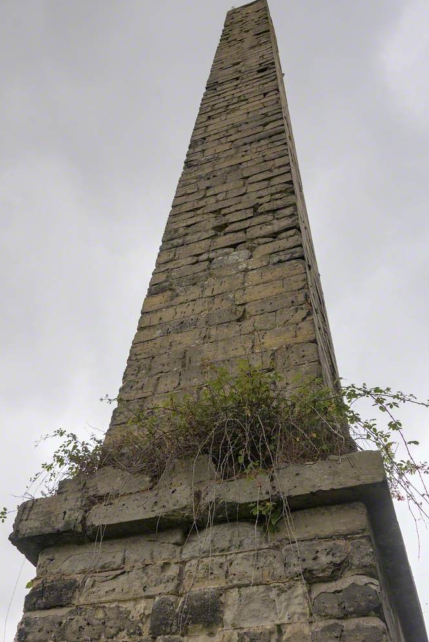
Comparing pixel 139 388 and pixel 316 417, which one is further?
pixel 139 388

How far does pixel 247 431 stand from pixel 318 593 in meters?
0.82

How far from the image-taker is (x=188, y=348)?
13.0ft

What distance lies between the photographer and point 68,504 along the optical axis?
9.72 feet

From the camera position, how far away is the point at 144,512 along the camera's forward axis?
275 cm

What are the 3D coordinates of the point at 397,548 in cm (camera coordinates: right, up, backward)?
(87, -108, -273)

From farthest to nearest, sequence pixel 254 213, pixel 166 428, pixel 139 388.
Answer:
pixel 254 213 > pixel 139 388 > pixel 166 428

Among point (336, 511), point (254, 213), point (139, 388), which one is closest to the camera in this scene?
point (336, 511)

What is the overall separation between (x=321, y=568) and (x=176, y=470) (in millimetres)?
893

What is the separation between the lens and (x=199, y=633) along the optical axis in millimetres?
2323

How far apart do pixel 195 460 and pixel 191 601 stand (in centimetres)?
65

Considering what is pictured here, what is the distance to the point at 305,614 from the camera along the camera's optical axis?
224cm

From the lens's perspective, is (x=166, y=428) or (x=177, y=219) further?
(x=177, y=219)

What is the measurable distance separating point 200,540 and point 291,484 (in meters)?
0.50

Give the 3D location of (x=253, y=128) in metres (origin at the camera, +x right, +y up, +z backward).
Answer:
(0.39, 1.96, -6.01)

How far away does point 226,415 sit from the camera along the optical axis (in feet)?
9.76

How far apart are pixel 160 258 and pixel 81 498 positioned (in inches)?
95.8

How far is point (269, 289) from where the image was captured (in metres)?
4.12

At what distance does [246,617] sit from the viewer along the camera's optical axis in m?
2.31

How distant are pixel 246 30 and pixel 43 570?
7978 mm

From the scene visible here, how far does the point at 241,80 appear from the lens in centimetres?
705

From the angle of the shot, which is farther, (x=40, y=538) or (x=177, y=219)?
(x=177, y=219)

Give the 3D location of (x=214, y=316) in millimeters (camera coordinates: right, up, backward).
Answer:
(0, 29, -4113)
